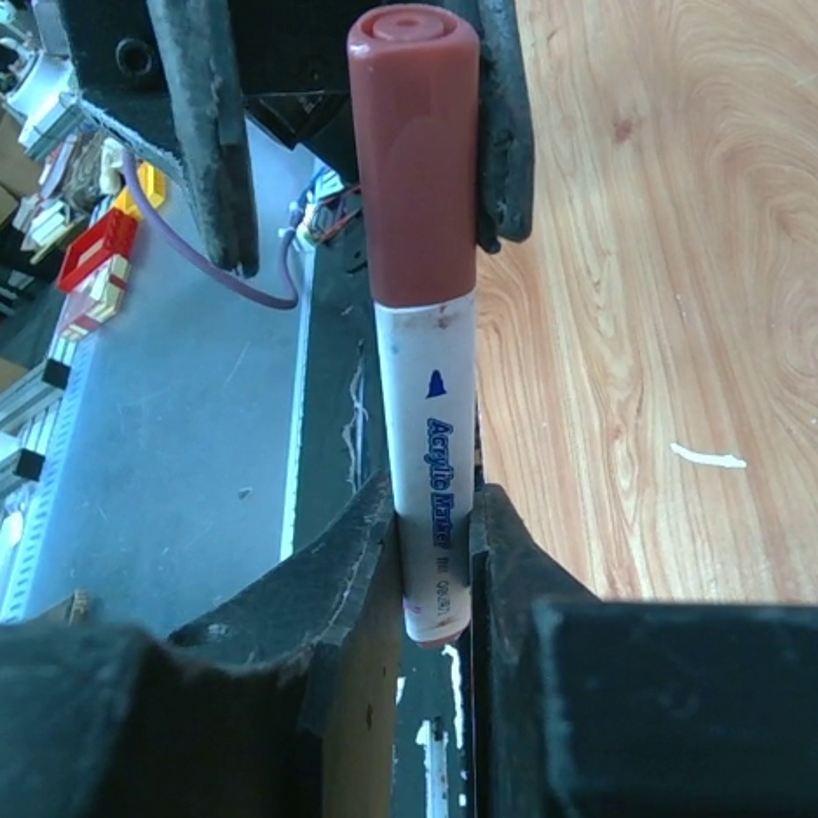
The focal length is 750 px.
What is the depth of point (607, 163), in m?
0.416
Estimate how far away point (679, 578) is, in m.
0.292
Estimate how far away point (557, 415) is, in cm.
36.4
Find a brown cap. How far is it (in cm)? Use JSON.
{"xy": [412, 42], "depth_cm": 6.6}
